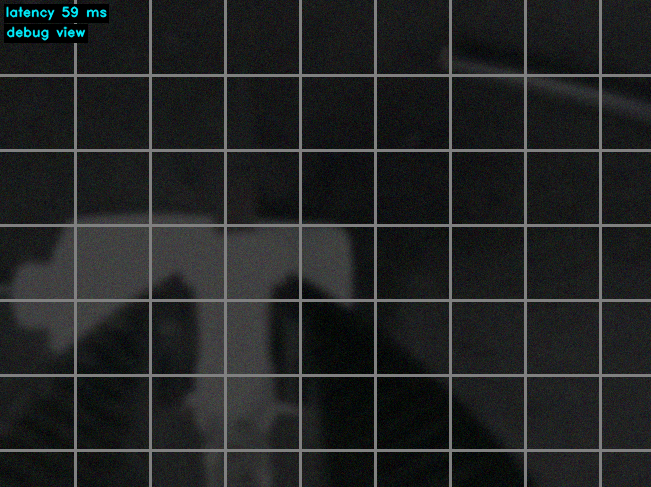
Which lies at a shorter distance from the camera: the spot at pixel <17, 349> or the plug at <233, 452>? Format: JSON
{"value": "plug at <233, 452>"}
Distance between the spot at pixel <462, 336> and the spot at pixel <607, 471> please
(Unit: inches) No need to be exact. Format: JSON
{"value_in": 2}
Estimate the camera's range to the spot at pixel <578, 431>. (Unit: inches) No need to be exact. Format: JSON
{"value_in": 7}
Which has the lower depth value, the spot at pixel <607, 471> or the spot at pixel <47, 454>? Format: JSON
{"value": "spot at pixel <47, 454>"}
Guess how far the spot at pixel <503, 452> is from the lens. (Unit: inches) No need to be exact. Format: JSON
{"value_in": 4}
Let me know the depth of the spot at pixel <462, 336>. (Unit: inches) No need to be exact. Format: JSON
{"value_in": 6}
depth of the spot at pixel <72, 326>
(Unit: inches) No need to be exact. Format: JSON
{"value_in": 6}
